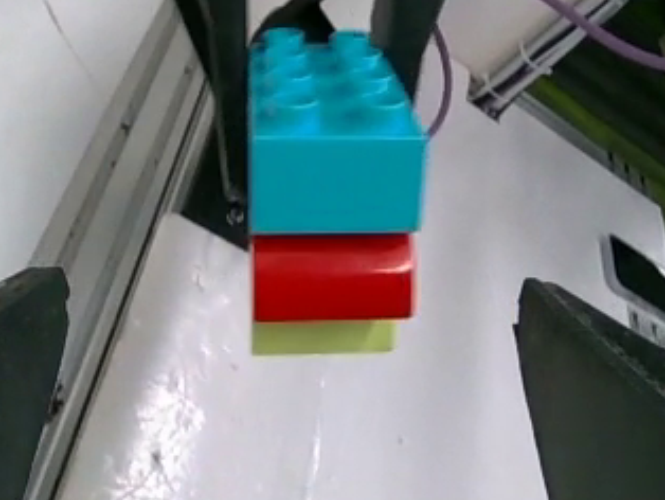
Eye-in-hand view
Question: Depth-wise, which is further back, the spot at pixel column 386, row 490 or the spot at pixel column 653, row 219?
Answer: spot at pixel column 653, row 219

Question: distance camera the spot at pixel column 126, row 143
(Unit: cm)
Answer: 60.6

Question: How far from the camera would you say the spot at pixel column 96, row 217 is (cm)?
Answer: 55.8

Question: i need the depth for the spot at pixel column 363, row 393
(Unit: cm)
Answer: 61.7

Question: From where this photo was taken, how far away is the spot at pixel column 83, row 301 (cm)?
Answer: 52.1

